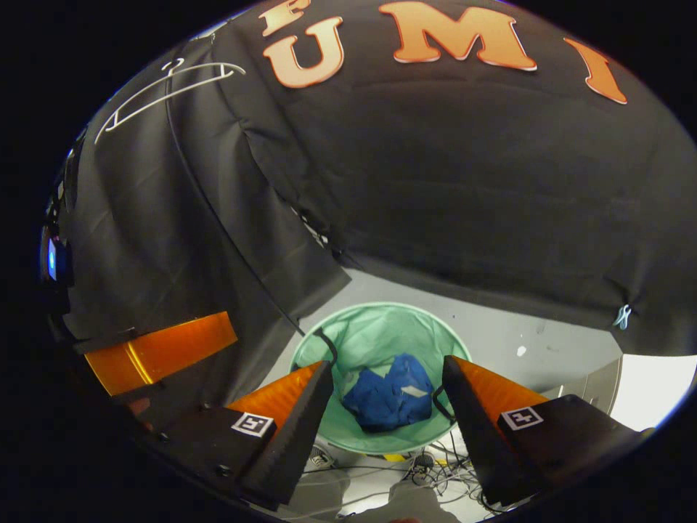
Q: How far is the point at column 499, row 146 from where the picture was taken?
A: 50.1 centimeters
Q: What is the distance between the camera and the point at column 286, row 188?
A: 115.3 centimeters
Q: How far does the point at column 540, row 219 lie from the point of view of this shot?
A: 58.7 centimeters
